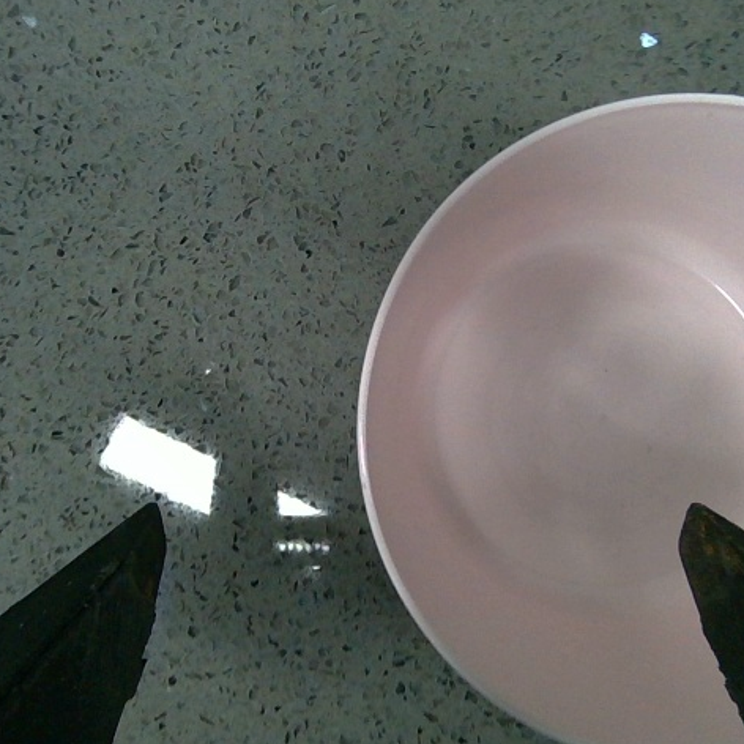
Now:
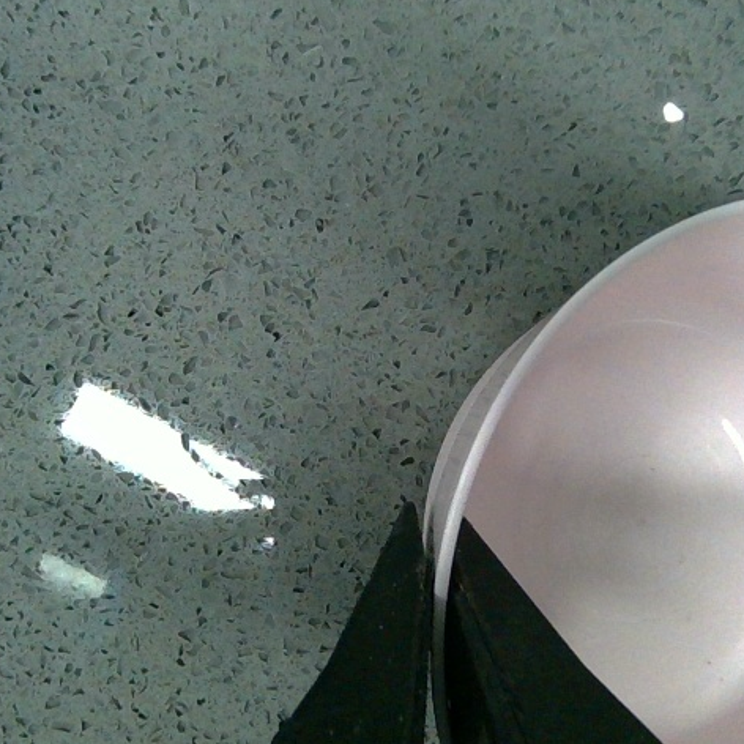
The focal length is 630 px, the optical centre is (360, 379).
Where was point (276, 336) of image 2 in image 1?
[308, 253]
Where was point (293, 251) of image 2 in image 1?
[320, 179]
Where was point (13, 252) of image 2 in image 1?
[82, 195]
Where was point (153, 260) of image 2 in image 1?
[200, 195]
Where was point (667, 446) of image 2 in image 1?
[665, 333]
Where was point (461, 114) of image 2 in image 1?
[459, 54]
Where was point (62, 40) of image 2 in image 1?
[118, 17]
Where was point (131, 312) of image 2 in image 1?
[183, 240]
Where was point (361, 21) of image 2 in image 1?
out of view
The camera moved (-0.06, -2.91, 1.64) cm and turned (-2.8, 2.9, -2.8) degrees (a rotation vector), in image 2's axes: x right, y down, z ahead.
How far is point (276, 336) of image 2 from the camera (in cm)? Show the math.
Match in image 1: (308, 253)
Lens distortion: small
Corrected for the turn = (308, 253) rotated by (2.8, -2.9, 2.8) degrees = (282, 217)
Shift in y = 217 − 336 = -119 px
Pixels from centre = 217 − 379 = -162 px
Depth = (focal length × move down − pixels from centre × move ahead) / shift = (630 × (-2.91) − (-162) × 1.64) / (-119) = (-1833.3 − (-265.68)) / (-119) = -1567.62 / (-119) = 13.2 cm
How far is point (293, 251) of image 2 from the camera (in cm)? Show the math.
Match in image 1: (320, 179)
Lens distortion: small
Corrected for the turn = (320, 179) rotated by (2.8, -2.9, 2.8) degrees = (298, 141)
Shift in y = 141 − 251 = -110 px
Pixels from centre = 141 − 379 = -238 px
Depth = (focal length × move down − pixels from centre × move ahead) / shift = (630 × (-2.91) − (-238) × 1.64) / (-110) = (-1833.3 − (-390.32)) / (-110) = -1442.98 / (-110) = 13.1 cm
